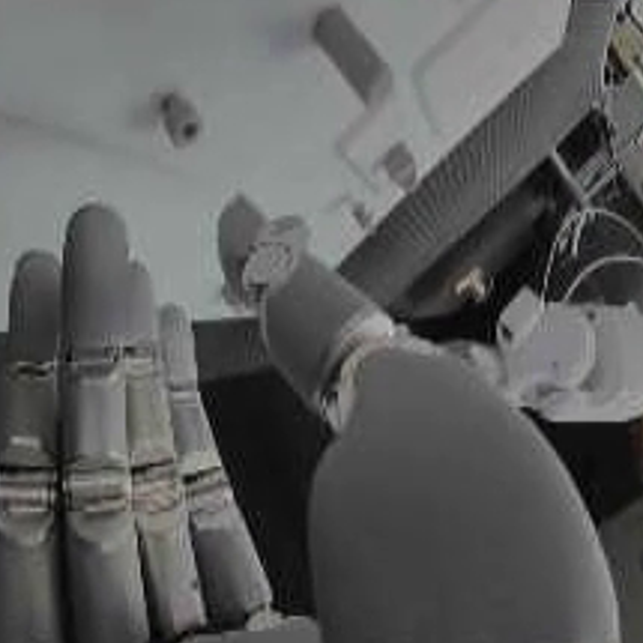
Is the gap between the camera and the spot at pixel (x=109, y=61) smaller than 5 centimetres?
No.
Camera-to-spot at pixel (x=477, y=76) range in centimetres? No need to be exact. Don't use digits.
Twenty-nine centimetres.
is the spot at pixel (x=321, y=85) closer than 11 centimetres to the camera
No.
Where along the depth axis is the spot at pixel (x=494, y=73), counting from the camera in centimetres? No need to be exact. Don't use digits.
Thirty-one centimetres.
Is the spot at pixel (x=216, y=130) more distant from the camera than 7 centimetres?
Yes.
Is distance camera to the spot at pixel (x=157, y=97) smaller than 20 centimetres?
Yes.
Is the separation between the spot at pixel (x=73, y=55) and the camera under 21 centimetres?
Yes.
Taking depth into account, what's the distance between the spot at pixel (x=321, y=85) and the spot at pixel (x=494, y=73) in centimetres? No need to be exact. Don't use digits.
Nineteen centimetres.
